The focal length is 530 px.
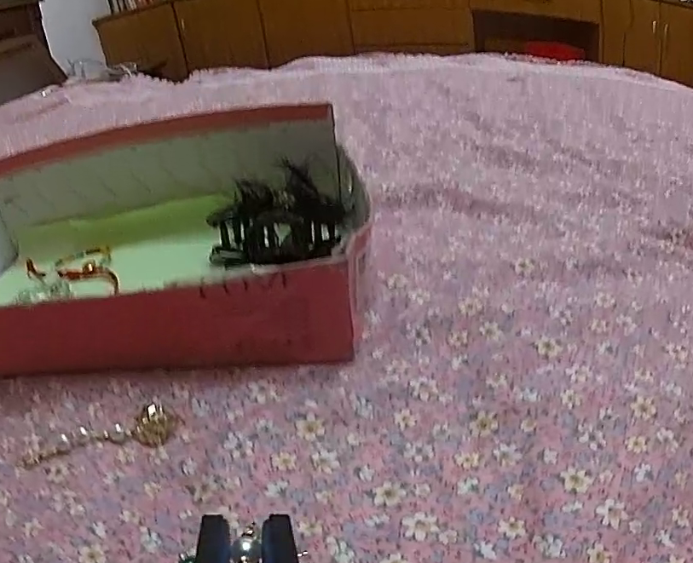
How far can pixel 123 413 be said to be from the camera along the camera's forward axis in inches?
8.35

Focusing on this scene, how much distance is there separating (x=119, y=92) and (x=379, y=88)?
2.950 feet

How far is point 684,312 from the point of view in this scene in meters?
0.236

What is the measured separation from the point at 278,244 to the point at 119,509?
6.64 inches

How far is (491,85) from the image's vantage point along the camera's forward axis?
1.903 feet

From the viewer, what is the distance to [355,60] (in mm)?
1239

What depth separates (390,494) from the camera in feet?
0.560

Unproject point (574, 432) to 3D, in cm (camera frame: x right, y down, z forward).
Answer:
(9.0, 5.2, 18.2)

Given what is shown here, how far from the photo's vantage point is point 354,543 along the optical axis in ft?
0.506

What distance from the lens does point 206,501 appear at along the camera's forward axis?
17.2 cm

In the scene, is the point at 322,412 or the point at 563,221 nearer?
the point at 322,412

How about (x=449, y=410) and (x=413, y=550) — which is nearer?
(x=413, y=550)

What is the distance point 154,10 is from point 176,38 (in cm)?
17.7

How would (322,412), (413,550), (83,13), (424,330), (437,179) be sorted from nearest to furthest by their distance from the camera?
(413,550) → (322,412) → (424,330) → (437,179) → (83,13)

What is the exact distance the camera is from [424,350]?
9.25 inches

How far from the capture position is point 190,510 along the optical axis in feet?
0.553

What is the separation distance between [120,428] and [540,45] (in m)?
2.408

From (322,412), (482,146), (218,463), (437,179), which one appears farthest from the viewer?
(482,146)

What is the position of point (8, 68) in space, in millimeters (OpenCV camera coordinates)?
(-1046, -784, 1380)

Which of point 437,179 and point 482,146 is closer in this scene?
point 437,179

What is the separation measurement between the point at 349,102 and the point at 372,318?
0.379m

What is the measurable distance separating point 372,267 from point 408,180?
0.130 m

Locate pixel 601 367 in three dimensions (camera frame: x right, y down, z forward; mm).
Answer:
(113, 31, 209)
